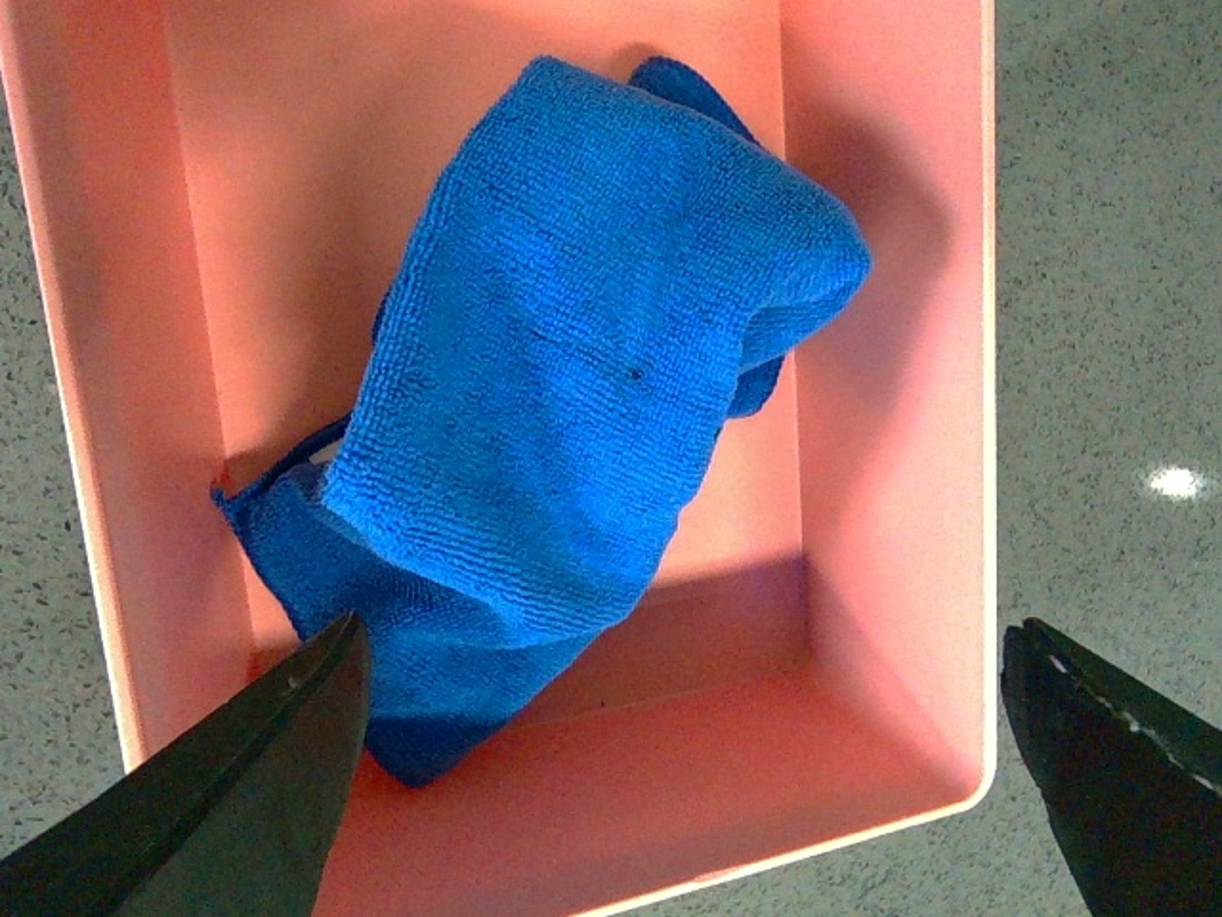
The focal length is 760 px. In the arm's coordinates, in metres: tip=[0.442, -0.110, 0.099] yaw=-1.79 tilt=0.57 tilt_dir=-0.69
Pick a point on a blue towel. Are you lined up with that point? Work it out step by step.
Blue towel: pixel (573, 419)
Spot straight below the gripper: (522, 539)
Error right in the picture ≈ 0.013 m
Error up in the picture ≈ 0.034 m
Picture right, in the arm's axes = (cos(yaw), sin(yaw)) = (cos(-1.79), sin(-1.79)) = (-0.217, -0.976)
Picture up, in the arm's axes = (-sin(yaw), cos(yaw)) = (0.976, -0.217)
Move = error right × picture right + error up × picture up = 0.013 × (-0.217, -0.976) + 0.034 × (0.976, -0.217) = (0.030, -0.020) m
New position = tip + move = (0.442, -0.110) + (0.030, -0.020) = (0.472, -0.130) m
Length of the move = √(0.030² + (-0.020)²) = 0.036 m
Lined up (within 0.02 m)? 0.036 ≥ 0.02, so no
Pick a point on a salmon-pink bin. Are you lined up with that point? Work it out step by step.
Salmon-pink bin: pixel (898, 419)
Spot straight below the gripper: (522, 539)
Error right in the picture ≈ 0.131 m
Error up in the picture ≈ 0.037 m
Picture right, in the arm's axes = (cos(yaw), sin(yaw)) = (cos(-1.79), sin(-1.79)) = (-0.217, -0.976)
Picture up, in the arm's axes = (-sin(yaw), cos(yaw)) = (0.976, -0.217)
Move = error right × picture right + error up × picture up = 0.131 × (-0.217, -0.976) + 0.037 × (0.976, -0.217) = (0.008, -0.136) m
New position = tip + move = (0.442, -0.110) + (0.008, -0.136) = (0.450, -0.246) m
Length of the move = √(0.008² + (-0.136)²) = 0.136 m
Lined up (within 0.02 m)? 0.136 ≥ 0.02, so no
